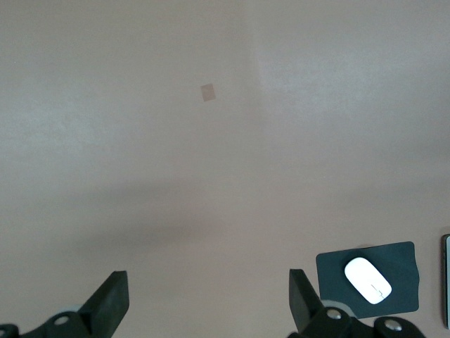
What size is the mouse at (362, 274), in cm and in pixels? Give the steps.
Real size ≈ 10.7 cm
Edges: (350, 261), (384, 298)
Apparent size = √((384 - 350)² + (298 - 261)²) = 50 px
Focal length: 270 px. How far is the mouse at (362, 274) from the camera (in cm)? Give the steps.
Distance from the camera = focal length × real size / apparent size = 270 × 10.7 / 50 = 57.8 cm
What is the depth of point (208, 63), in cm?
51.2
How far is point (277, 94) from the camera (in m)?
0.520
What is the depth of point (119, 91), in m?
0.520
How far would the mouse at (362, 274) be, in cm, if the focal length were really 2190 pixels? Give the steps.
Distance from the camera = focal length × real size / apparent size = 2190 × 10.7 / 50 = 468.7 cm
